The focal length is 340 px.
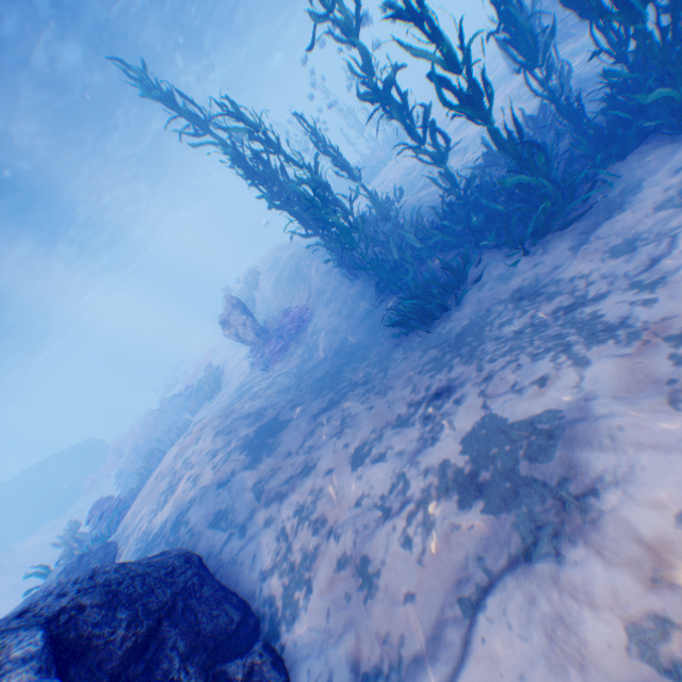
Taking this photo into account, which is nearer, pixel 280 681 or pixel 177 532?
pixel 280 681

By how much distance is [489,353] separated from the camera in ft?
15.8

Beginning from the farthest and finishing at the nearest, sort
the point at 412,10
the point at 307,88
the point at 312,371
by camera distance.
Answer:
the point at 307,88
the point at 312,371
the point at 412,10

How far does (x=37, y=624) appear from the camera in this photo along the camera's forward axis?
9.77ft

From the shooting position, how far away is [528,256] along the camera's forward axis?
20.6 feet

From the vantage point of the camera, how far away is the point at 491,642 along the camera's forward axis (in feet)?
8.00

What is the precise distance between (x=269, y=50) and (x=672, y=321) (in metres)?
40.4

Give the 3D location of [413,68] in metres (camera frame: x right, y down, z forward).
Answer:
(14.85, -55.39, 69.38)

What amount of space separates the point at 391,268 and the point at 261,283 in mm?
14275

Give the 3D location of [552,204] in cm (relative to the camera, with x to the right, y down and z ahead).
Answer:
(391, -253, 630)

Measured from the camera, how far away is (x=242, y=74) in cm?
3011

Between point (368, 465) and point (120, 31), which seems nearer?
point (368, 465)

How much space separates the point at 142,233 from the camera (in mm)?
39406

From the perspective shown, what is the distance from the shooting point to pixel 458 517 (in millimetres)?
3150

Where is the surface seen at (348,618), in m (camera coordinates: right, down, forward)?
(0.08, 2.77, 3.41)

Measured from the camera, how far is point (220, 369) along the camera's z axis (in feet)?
69.5

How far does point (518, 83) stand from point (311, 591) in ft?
54.1

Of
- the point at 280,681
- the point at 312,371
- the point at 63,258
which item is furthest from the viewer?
the point at 63,258

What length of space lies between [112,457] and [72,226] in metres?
16.6

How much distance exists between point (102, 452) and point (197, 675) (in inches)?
1421

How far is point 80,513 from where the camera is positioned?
22000mm

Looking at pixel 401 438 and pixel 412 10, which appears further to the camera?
pixel 412 10

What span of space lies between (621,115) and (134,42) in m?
19.6
